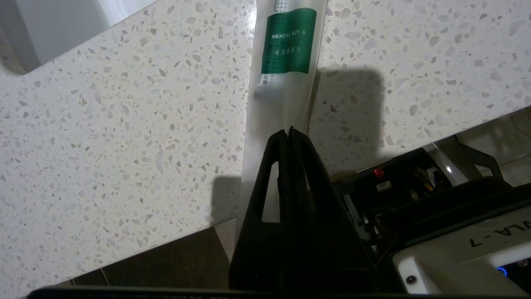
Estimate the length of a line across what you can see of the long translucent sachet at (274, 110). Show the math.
Physical size: about 3.3 cm
Edges: (247, 108), (309, 114)
Apparent size = sqrt((309 - 247)^2 + (114 - 108)^2) = 62 px
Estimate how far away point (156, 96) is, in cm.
15.3
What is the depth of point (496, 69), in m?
0.13
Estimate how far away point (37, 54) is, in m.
0.18
